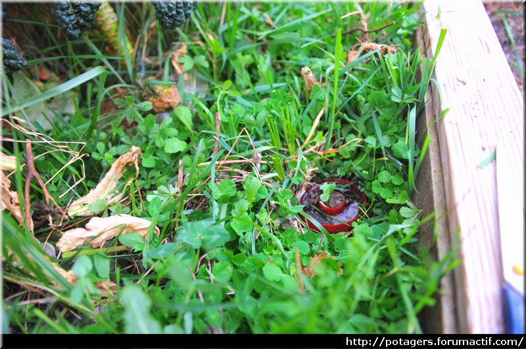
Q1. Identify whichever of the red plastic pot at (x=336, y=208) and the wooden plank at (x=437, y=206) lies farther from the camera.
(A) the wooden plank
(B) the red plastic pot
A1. B

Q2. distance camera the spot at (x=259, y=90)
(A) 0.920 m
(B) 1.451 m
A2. A

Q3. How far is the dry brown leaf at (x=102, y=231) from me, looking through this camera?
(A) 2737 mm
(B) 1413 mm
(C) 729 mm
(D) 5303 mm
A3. C

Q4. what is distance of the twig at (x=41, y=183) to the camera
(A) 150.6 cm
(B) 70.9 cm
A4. B

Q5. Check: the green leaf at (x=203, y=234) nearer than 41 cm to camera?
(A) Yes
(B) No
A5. B

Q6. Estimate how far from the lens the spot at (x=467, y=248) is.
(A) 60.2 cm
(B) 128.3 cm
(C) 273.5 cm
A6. A

